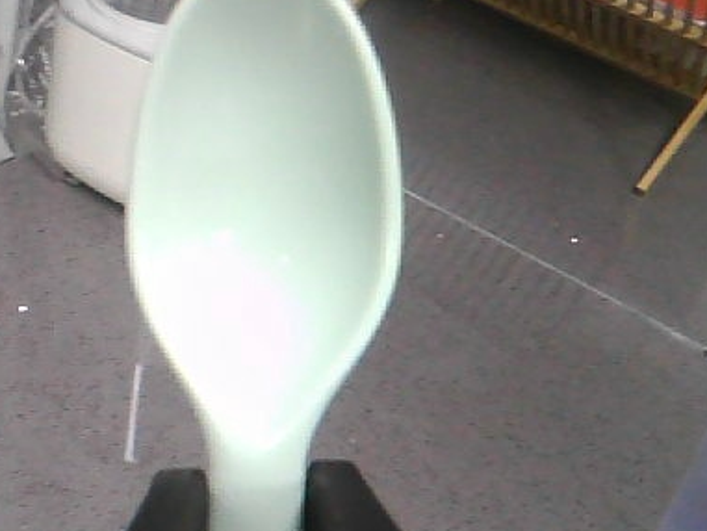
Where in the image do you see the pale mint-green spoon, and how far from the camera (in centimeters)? (266, 225), 14.4 cm
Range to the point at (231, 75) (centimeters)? 14.2 cm
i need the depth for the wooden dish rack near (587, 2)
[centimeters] 116.5 cm
